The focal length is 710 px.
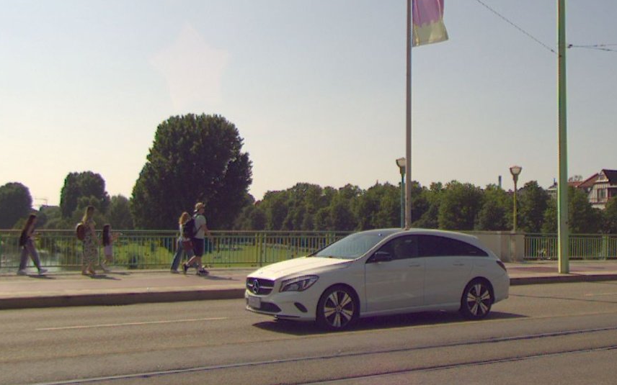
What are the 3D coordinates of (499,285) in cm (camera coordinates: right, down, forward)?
(324, 151, 1194)

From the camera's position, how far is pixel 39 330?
9782mm

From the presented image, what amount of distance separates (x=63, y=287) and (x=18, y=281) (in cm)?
152

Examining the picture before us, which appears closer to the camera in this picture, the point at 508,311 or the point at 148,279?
the point at 508,311

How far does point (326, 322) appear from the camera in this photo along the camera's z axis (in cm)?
1054

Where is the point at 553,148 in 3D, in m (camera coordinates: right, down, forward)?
(7.51, -1.28, 21.72)

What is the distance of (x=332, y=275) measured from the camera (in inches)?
410

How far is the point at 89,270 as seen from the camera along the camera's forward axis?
57.9ft

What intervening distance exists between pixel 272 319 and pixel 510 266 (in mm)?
4185

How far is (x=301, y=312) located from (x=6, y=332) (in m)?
4.58

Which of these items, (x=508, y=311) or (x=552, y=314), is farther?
(x=508, y=311)

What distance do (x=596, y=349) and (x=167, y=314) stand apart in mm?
6596

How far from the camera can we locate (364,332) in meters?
8.61

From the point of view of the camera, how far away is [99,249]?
18661mm

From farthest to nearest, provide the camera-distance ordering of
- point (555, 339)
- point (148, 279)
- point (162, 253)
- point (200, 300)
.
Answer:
point (162, 253), point (148, 279), point (200, 300), point (555, 339)

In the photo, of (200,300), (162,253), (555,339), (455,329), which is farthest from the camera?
(162,253)

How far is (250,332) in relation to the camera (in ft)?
30.9

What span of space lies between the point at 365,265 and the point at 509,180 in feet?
58.5

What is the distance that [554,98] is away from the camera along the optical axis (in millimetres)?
21830

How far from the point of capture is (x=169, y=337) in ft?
29.9

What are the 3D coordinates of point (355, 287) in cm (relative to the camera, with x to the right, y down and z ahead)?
(69, 134, 1034)

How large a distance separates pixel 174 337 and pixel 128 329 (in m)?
0.95

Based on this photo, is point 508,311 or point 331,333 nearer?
point 331,333
